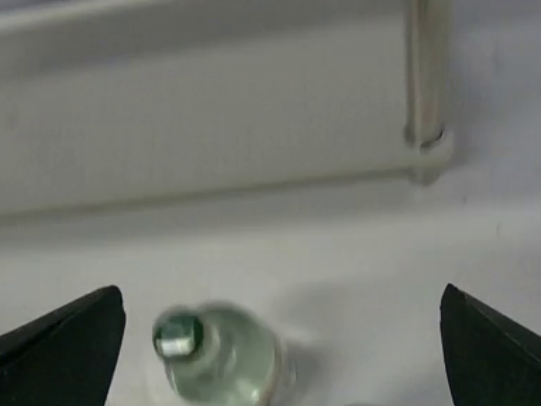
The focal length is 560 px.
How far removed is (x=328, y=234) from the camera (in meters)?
0.452

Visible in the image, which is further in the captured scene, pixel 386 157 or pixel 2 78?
pixel 2 78

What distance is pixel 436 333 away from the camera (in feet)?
1.306

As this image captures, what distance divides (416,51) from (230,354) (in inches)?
7.75

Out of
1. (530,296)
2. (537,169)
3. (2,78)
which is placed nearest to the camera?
(530,296)

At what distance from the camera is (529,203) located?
42.1 centimetres

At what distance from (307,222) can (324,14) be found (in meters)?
0.172

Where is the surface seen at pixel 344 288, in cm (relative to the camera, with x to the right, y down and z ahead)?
(5.8, 6.7, 43.0)

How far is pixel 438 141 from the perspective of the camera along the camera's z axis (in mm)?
389

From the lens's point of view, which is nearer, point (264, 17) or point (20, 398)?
point (20, 398)

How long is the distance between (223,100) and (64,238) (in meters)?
0.199

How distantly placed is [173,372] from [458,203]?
0.263 m

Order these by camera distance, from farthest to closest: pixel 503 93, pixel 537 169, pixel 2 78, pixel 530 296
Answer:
pixel 2 78, pixel 503 93, pixel 537 169, pixel 530 296

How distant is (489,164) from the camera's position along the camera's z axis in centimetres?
44.2

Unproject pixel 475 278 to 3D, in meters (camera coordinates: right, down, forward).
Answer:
(0.155, 0.057, 0.408)

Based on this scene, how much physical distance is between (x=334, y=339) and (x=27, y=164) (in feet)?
0.960

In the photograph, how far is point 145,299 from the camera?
468mm

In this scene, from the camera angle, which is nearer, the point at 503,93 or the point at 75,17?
the point at 503,93

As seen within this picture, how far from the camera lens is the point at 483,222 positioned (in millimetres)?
424

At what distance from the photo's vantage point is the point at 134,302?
1.541 ft

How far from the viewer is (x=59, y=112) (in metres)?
0.491

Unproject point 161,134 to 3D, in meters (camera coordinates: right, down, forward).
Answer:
(-0.087, -0.055, 0.455)

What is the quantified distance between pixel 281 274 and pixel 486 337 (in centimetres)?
34.3
